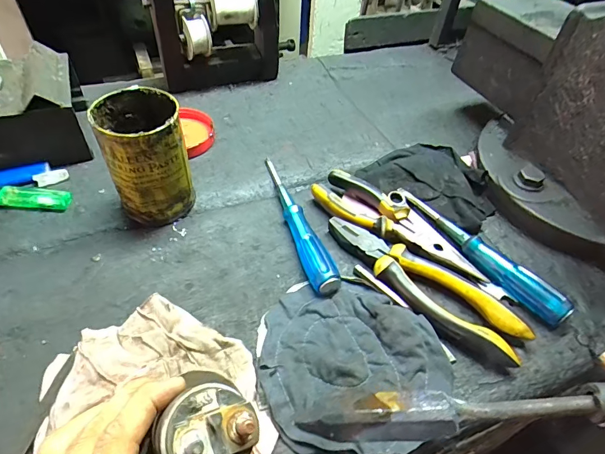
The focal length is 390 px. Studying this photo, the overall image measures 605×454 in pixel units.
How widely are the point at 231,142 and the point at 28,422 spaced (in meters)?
0.35

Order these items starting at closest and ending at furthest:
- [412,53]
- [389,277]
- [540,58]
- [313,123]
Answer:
[389,277] → [540,58] → [313,123] → [412,53]

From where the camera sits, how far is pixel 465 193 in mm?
427

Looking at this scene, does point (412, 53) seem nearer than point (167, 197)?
No

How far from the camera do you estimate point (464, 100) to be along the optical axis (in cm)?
60.8

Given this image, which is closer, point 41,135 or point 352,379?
point 352,379

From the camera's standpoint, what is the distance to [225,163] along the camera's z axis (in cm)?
47.7

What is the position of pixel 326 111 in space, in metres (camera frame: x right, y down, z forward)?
(0.034, -0.170, 0.576)

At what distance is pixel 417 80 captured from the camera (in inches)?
26.32

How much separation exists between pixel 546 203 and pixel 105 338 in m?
0.44

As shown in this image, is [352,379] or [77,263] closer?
[352,379]

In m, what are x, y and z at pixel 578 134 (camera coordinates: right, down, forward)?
(0.276, -0.092, 0.391)

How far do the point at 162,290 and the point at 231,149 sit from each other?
0.21 m

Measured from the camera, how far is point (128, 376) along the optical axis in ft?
0.97

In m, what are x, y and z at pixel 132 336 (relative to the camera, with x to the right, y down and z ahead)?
(-0.136, 0.088, 0.312)

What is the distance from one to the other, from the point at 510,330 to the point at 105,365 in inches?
12.87

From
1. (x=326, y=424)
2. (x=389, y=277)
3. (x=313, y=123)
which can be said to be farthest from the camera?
(x=313, y=123)

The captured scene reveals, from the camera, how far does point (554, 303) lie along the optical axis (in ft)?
1.12

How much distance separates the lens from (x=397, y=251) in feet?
1.23

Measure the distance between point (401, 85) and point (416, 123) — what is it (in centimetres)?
11.9

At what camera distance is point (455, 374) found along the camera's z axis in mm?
318

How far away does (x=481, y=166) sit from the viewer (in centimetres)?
46.2

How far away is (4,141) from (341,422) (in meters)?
0.43
